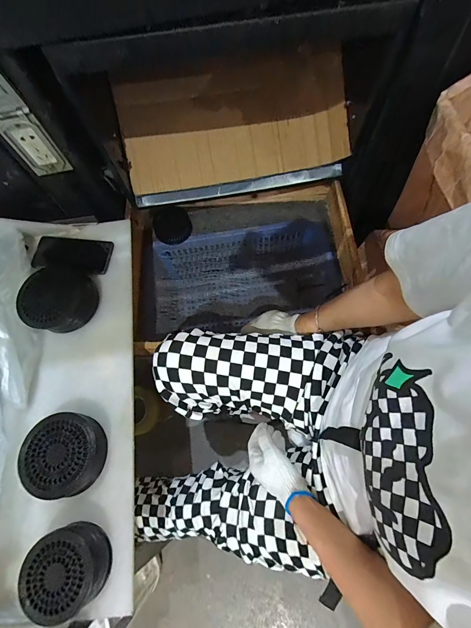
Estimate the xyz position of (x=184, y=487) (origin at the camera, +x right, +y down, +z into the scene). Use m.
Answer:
(-0.102, 0.351, 0.612)

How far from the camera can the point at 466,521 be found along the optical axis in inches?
7.54

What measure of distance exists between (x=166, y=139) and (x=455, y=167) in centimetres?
55.7

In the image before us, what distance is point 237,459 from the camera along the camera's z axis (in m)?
0.834

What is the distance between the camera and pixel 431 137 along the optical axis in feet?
1.586

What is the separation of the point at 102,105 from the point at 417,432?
2.256ft

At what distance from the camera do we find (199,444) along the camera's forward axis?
85.2 centimetres

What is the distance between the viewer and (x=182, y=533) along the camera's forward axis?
58.0cm

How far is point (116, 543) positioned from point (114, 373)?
10.10 inches

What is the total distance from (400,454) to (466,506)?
6.5cm

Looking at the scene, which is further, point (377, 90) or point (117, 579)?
point (377, 90)

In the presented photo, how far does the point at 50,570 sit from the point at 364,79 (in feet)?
3.076

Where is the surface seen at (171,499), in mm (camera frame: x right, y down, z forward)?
(-128, 368, 601)

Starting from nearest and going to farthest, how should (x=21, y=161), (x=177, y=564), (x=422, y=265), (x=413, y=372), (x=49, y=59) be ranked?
(x=413, y=372), (x=422, y=265), (x=49, y=59), (x=21, y=161), (x=177, y=564)

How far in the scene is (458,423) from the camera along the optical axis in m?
0.205

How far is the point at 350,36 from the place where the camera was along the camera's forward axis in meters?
0.470

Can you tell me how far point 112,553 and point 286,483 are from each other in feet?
0.919

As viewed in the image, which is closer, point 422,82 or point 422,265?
point 422,265

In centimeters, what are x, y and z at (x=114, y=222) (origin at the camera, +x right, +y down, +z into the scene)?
(-25.7, -19.6, 64.4)

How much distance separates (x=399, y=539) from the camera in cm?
24.0

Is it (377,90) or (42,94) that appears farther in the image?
(377,90)

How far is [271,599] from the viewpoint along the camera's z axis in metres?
0.734

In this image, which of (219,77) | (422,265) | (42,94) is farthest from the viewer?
(219,77)
